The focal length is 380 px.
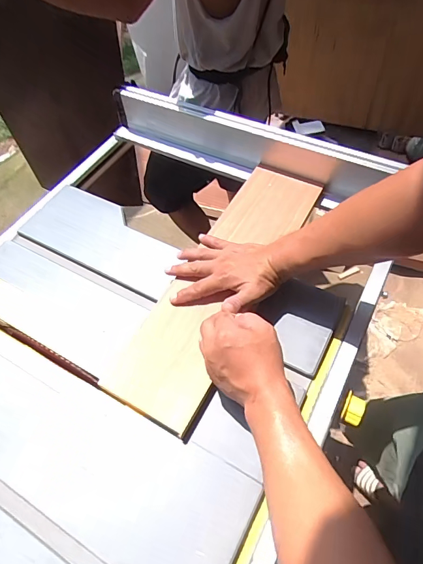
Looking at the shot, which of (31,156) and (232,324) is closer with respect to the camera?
(232,324)

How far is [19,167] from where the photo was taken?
8.448 ft

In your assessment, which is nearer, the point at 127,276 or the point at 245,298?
the point at 245,298

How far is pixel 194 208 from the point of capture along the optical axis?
4.334 feet

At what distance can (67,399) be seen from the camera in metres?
0.511

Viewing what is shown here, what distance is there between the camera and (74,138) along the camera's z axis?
1.349m

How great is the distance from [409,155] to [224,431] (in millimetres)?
2045

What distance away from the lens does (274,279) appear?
20.60 inches

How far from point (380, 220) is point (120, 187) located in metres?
1.281

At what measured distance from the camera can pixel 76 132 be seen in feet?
4.342

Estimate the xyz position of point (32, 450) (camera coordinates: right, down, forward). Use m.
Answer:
(-0.224, 0.212, 0.479)

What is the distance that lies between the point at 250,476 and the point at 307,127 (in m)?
2.185

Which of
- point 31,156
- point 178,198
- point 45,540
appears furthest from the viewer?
point 31,156

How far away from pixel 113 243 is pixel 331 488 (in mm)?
501

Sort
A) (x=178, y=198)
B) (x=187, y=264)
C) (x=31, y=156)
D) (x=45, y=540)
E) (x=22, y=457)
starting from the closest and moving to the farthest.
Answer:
(x=45, y=540) → (x=22, y=457) → (x=187, y=264) → (x=178, y=198) → (x=31, y=156)

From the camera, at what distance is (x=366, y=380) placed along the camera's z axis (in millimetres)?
1364

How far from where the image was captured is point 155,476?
0.454 meters

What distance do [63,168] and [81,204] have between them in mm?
919

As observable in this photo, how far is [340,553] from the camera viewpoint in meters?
0.279

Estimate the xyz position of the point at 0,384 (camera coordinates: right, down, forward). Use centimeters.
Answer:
(-29.3, 14.2, 52.9)

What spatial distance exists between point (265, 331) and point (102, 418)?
0.242m

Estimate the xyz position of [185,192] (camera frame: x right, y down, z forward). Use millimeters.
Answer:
(-88, -298, 1263)

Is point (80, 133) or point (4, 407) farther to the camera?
point (80, 133)
